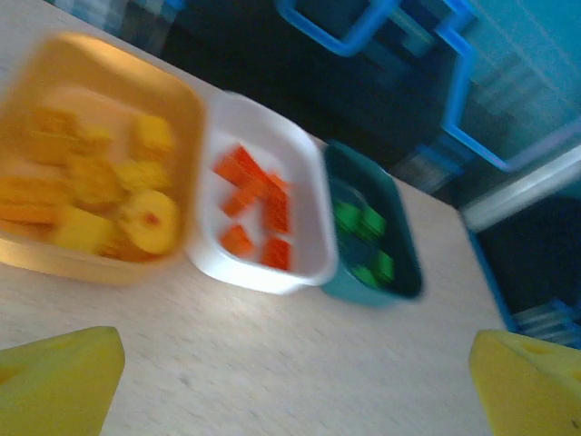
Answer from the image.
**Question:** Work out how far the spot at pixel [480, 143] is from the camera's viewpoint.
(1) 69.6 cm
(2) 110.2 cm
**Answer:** 1

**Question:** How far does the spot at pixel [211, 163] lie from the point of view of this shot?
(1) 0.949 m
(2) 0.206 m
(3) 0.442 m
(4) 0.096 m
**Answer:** 3

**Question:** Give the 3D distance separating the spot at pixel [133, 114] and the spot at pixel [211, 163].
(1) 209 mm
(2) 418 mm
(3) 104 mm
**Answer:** 3

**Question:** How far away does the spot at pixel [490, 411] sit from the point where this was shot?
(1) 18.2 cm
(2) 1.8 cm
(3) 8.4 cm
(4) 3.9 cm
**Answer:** 3

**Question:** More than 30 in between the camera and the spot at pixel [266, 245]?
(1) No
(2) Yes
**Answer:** 1

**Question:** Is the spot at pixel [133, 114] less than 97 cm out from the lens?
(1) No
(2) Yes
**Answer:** 2

